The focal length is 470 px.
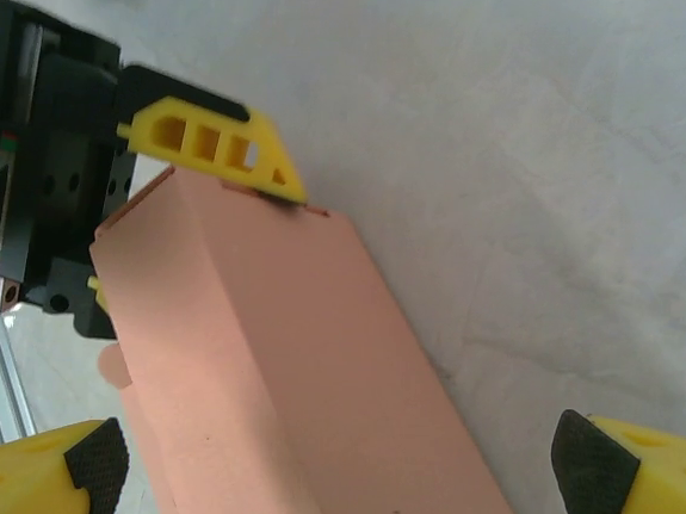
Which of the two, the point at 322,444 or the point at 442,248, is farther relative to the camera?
the point at 442,248

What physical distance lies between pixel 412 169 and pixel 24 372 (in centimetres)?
32.0

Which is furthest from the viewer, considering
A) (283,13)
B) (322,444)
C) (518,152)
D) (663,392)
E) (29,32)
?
(283,13)

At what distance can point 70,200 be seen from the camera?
0.156 metres

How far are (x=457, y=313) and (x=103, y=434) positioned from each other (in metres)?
0.145

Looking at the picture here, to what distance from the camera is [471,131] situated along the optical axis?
0.199 metres

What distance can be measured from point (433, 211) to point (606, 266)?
0.070 m

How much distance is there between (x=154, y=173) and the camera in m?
0.288

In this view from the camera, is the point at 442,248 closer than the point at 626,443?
No

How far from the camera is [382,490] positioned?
0.398 ft

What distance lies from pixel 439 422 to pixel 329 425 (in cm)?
6.2

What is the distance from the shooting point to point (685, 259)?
16.1cm

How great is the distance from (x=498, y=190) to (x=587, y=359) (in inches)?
2.88

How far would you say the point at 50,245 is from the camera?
0.500ft

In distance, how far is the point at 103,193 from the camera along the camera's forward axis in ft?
0.584

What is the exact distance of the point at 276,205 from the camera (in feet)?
0.553

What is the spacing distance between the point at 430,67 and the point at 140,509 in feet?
0.953

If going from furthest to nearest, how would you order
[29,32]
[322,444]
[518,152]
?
[518,152] > [29,32] > [322,444]

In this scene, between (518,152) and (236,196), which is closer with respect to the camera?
(236,196)

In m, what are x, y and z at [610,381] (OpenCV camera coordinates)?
(0.096, 0.045, 0.168)

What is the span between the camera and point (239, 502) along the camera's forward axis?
0.113m

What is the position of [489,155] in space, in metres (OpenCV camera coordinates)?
(0.060, -0.042, 0.195)

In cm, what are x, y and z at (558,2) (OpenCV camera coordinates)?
(8.5, -10.0, 18.8)
